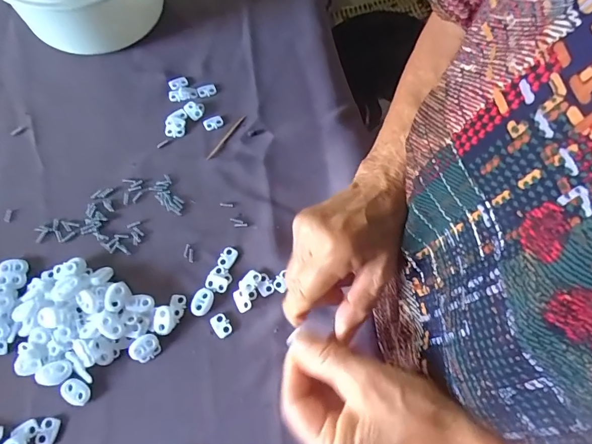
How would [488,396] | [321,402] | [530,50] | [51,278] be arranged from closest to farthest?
1. [530,50]
2. [488,396]
3. [321,402]
4. [51,278]

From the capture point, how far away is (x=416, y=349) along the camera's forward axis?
0.866ft

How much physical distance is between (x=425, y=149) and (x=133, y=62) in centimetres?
33.2

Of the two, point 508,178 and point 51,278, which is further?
point 51,278

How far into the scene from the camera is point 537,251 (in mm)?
175

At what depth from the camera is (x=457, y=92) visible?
0.221 m

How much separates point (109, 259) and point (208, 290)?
0.296 ft

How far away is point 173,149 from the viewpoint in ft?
1.259

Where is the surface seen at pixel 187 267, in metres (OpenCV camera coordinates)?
(-0.093, 0.039, 0.344)

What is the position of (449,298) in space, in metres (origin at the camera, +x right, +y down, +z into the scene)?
(0.091, 0.046, 0.239)

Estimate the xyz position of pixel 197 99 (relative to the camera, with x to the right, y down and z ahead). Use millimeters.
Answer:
(-100, -124, 406)

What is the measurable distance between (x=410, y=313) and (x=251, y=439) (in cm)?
15.0

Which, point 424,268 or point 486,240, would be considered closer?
point 486,240

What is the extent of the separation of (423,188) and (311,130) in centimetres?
18.1

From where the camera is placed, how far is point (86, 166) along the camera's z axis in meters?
0.382

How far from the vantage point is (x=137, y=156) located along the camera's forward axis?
1.248 feet

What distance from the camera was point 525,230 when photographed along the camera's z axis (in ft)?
0.604

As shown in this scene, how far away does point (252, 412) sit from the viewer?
304 millimetres

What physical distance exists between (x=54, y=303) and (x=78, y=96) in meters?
0.216

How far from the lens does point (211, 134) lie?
0.393 meters

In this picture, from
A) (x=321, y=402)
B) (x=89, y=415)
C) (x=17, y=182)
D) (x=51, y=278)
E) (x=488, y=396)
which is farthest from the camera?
(x=17, y=182)

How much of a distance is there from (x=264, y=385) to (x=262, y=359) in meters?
0.020

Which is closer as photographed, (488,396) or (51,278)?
(488,396)
